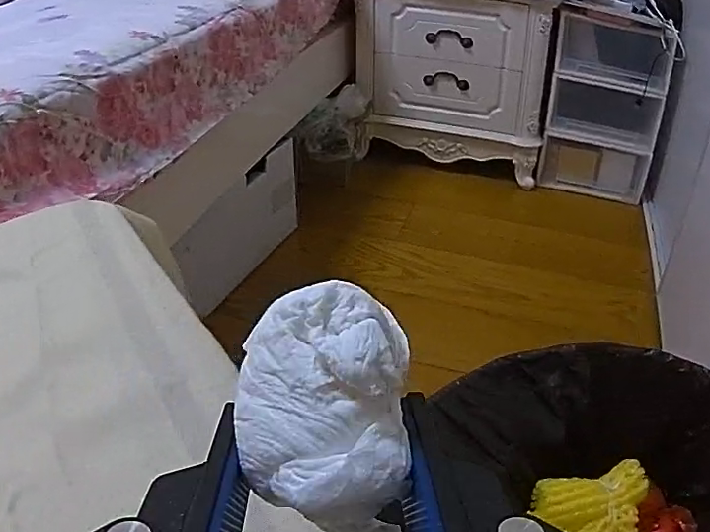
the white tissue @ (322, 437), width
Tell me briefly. The white tissue @ (322, 437) is approximately 0.027 m in width.
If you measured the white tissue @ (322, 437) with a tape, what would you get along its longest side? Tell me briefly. At its longest, the white tissue @ (322, 437) measures roughly 0.041 m.
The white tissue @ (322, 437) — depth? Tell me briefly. In this image, the depth of the white tissue @ (322, 437) is roughly 0.092 m.
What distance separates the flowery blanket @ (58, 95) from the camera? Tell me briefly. In this image, the depth of the flowery blanket @ (58, 95) is roughly 0.667 m.
